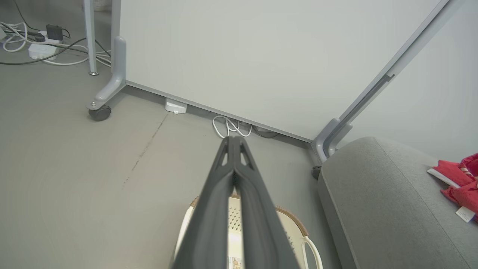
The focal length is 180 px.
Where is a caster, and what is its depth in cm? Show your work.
Pixel: (100, 114)
Edge pixels: (91, 116), (110, 110)
Size in the image = sqrt((110 - 91)**2 + (116 - 110)**2) = 20 px
True size ~ 6.5 cm
Distance from the camera = focal length * true size / size in the image = 180 * 6.5 / 20 = 58.5 cm
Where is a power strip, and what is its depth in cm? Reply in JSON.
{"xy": [40, 50], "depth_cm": 76.4}
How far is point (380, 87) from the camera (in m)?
0.75
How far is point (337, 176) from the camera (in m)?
0.62
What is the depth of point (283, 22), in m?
0.60
